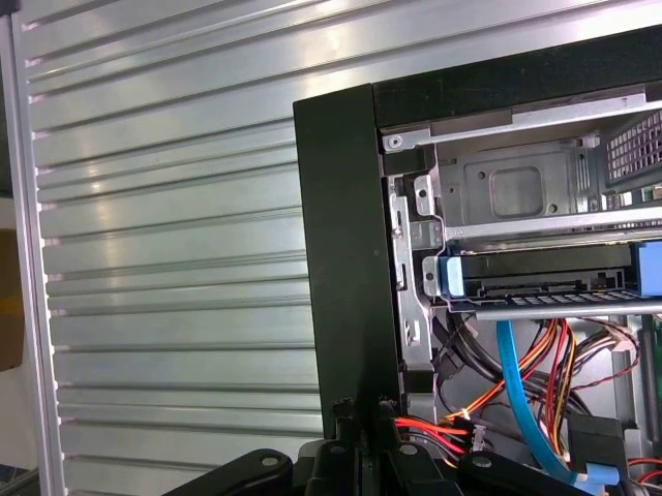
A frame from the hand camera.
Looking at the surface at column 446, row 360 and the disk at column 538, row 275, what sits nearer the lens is the disk at column 538, row 275.
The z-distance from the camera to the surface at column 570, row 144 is 297 mm.
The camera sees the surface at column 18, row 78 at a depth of 437 mm.
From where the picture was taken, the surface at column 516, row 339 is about 308 mm away.
